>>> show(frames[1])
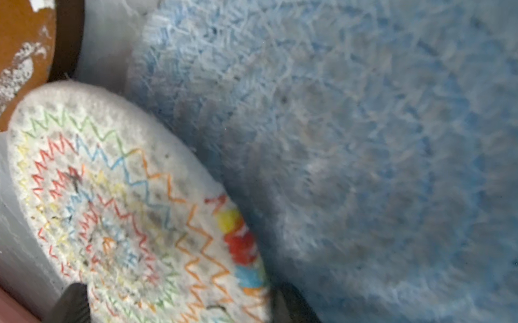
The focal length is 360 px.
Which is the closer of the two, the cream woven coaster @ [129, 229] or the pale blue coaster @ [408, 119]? pale blue coaster
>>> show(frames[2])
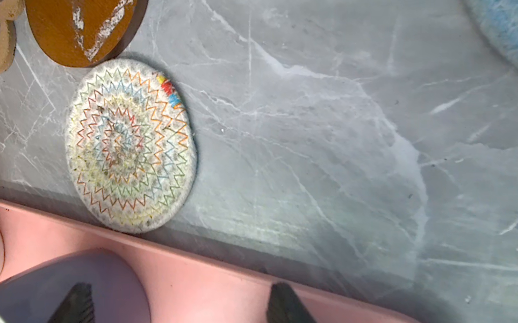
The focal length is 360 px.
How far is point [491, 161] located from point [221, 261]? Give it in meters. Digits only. 0.131
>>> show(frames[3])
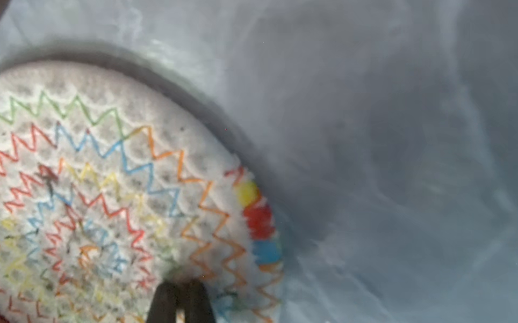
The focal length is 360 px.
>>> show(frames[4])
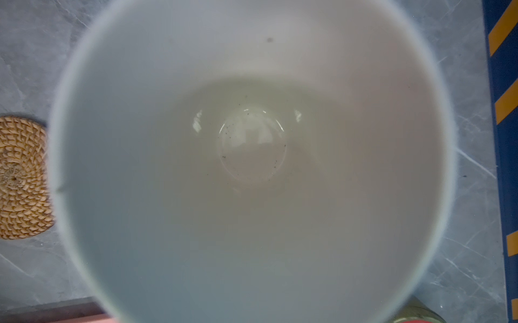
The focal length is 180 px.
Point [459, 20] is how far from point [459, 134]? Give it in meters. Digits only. 0.109
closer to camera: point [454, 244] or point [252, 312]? point [252, 312]
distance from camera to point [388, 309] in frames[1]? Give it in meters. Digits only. 0.101
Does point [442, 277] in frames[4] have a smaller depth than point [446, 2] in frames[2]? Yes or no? no
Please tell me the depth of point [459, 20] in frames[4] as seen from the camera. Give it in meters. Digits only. 0.185
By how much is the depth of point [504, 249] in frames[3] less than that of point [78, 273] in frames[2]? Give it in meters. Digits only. 0.120
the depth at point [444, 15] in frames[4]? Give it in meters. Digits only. 0.184
